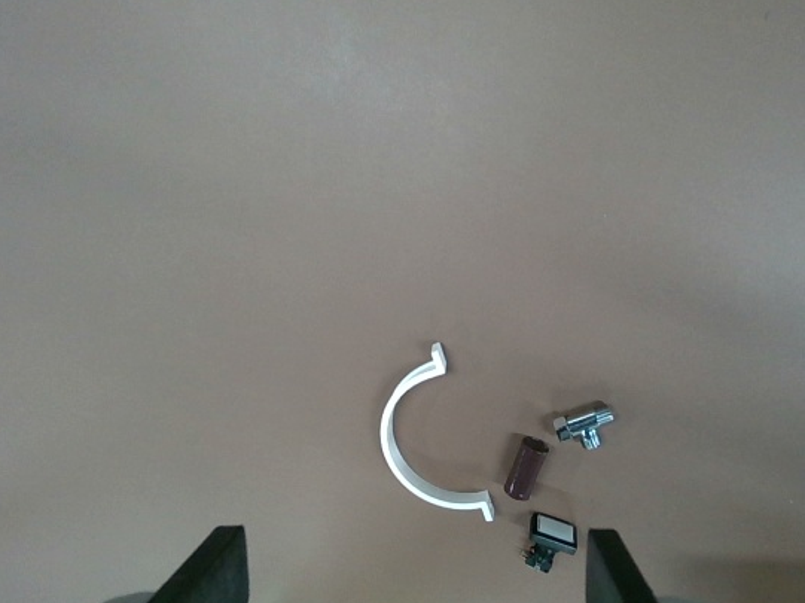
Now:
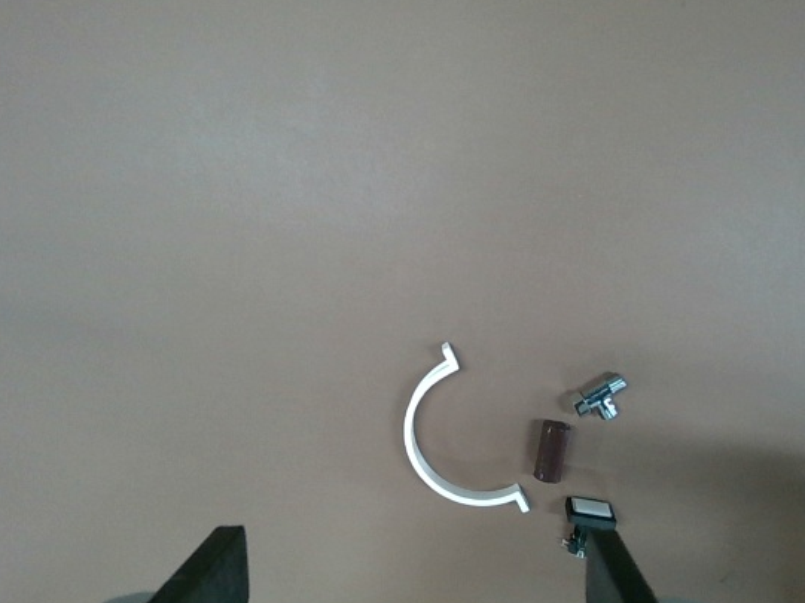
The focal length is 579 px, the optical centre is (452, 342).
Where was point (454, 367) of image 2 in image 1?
[441, 370]
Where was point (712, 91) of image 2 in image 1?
[775, 124]
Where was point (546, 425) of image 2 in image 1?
[525, 442]
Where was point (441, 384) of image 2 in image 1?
[425, 384]
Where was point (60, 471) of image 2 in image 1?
[44, 396]
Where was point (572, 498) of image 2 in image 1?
[538, 514]
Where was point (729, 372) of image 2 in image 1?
[724, 424]
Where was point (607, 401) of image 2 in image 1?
[592, 432]
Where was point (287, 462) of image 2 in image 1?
[263, 428]
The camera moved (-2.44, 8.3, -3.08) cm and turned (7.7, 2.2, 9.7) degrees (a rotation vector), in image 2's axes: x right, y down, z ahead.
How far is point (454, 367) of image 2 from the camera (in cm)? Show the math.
In image 1: (441, 370)
Lens distortion: small
Without the rotation = (441, 370) rotated by (-7.7, -2.2, -9.7) degrees = (430, 452)
Disparity in y = 452 − 367 = 85 px
Pixels from centre = 452 − 342 = 110 px
Depth = (focal length × move down − pixels from centre × move ahead) / disparity = (579 × 8.3 − 110 × (-3.08)) / 85 = (4805.7 − (-338.8)) / 85 = 5144.5 / 85 = 60.5 cm
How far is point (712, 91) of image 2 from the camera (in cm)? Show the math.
In image 1: (775, 124)
Lens distortion: small
Without the rotation = (775, 124) rotated by (-7.7, -2.2, -9.7) degrees = (701, 166)
Disparity in y = 166 − 91 = 75 px
Pixels from centre = 166 − 342 = -176 px
Depth = (focal length × move down − pixels from centre × move ahead) / disparity = (579 × 8.3 − (-176) × (-3.08)) / 75 = (4805.7 − 542.08) / 75 = 4263.62 / 75 = 56.8 cm
